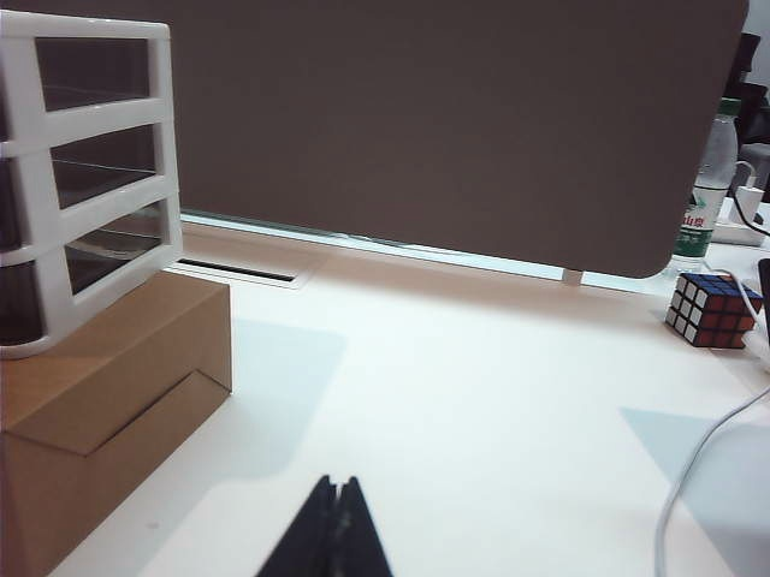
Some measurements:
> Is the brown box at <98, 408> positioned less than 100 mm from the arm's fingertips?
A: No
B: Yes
A
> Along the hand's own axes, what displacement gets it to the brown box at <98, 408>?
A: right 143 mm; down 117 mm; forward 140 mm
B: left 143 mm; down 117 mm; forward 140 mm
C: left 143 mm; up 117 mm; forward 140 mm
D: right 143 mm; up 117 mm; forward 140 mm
B
